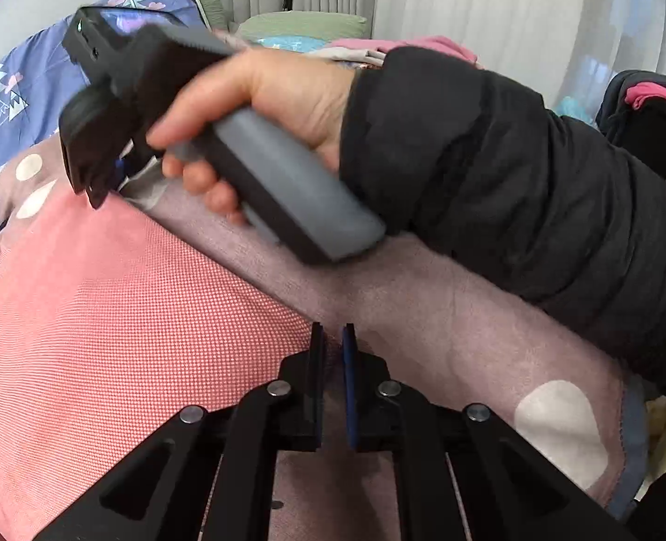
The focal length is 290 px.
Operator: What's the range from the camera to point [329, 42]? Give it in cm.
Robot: 65.3
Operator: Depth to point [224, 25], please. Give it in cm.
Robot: 86.1
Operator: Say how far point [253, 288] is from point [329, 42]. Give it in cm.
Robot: 86.4
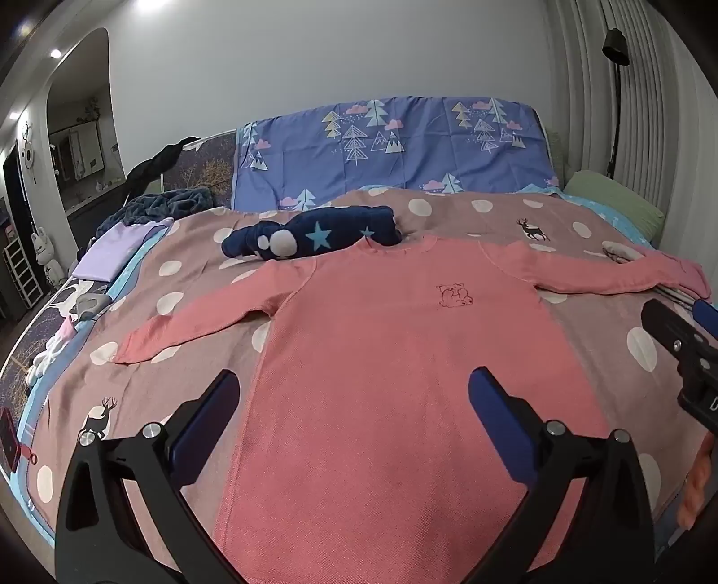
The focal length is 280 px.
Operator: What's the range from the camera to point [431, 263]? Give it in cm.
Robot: 45.1
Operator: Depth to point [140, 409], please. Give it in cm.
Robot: 26.4
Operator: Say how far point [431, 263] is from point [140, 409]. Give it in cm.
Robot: 50.3
